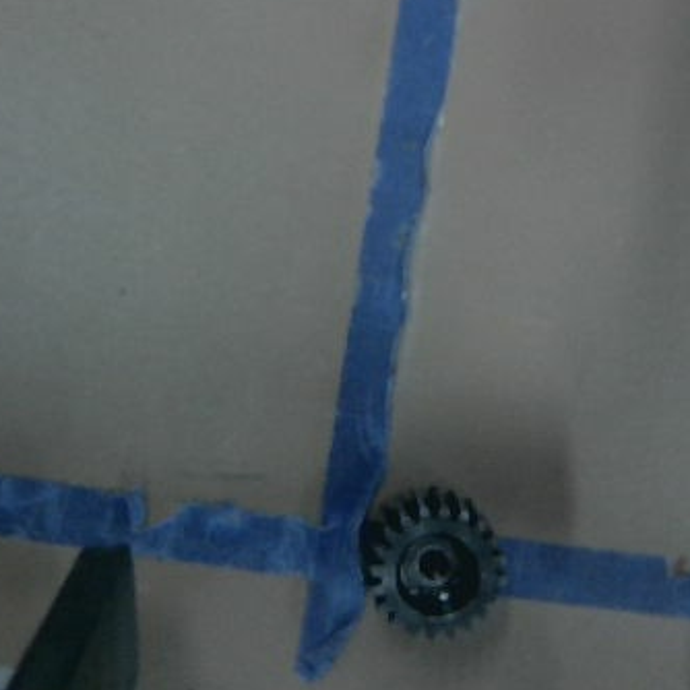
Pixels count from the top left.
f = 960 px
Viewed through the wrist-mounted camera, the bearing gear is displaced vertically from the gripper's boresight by 0.1 inches up.
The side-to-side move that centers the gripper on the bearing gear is 0.1 inches to the right.
